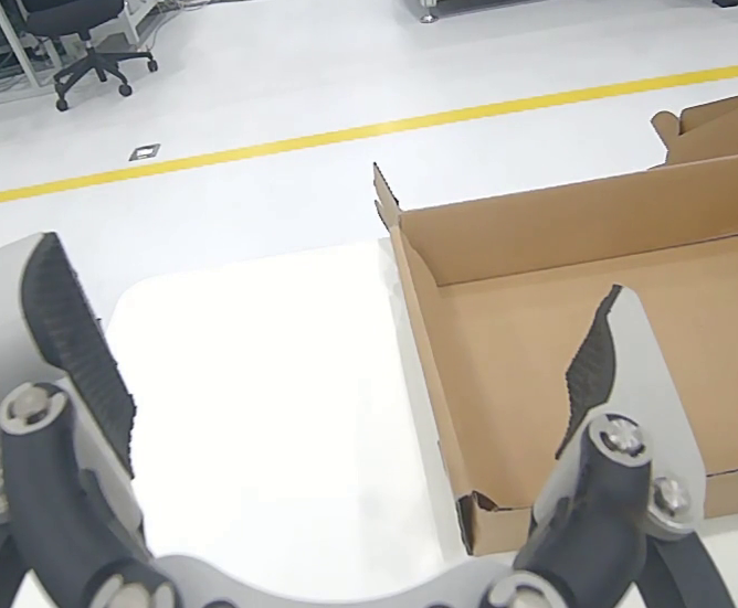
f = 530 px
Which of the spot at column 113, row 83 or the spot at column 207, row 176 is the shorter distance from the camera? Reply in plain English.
The closer one is the spot at column 207, row 176.
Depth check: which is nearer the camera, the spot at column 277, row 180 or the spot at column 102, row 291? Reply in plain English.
That would be the spot at column 102, row 291.
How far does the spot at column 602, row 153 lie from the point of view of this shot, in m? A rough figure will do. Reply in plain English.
About 1.8 m.
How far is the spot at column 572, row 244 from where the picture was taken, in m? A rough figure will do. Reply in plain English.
Depth: 0.4 m.
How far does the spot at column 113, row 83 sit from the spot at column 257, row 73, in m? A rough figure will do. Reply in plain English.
Roughly 1.0 m.
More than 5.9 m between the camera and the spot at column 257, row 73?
No
